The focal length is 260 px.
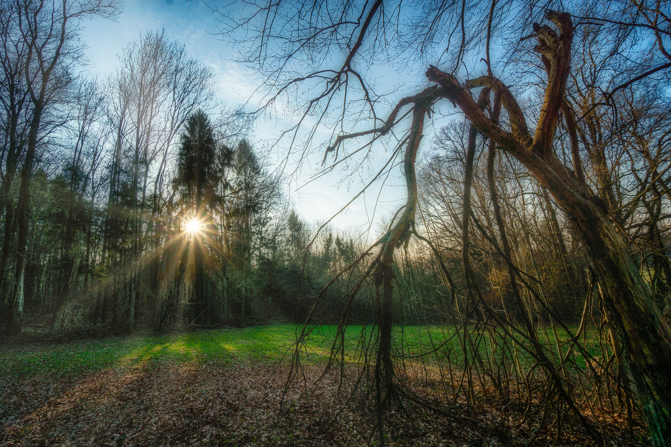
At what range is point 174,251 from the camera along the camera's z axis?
12391 millimetres

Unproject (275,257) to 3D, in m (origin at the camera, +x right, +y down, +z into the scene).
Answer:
(-3.66, 2.05, 15.95)

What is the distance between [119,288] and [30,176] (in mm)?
4941

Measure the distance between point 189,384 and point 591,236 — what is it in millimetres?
5665

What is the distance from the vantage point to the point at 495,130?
2189mm

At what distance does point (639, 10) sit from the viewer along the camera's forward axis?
2361 mm

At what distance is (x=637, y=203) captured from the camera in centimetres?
319

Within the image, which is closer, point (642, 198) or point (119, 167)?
point (642, 198)

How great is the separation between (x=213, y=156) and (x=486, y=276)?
13.7m

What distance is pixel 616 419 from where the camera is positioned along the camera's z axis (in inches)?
110

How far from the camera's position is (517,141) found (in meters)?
2.10

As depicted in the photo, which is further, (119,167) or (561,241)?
(119,167)

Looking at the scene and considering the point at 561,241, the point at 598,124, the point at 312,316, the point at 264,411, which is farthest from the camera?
the point at 561,241

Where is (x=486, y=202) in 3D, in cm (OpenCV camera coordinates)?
(317, -44, 552)

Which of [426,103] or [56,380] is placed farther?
[56,380]

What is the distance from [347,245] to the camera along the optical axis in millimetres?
3871

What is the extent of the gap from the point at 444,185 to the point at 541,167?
9.42 ft

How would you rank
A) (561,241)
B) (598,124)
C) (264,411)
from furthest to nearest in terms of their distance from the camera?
(561,241) > (598,124) > (264,411)

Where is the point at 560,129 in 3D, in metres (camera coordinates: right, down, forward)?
(3.10, -1.29, 3.62)

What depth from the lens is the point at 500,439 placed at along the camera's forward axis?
2111mm

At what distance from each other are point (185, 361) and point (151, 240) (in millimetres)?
8162

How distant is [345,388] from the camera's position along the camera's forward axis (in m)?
3.52

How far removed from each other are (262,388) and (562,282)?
8.84m
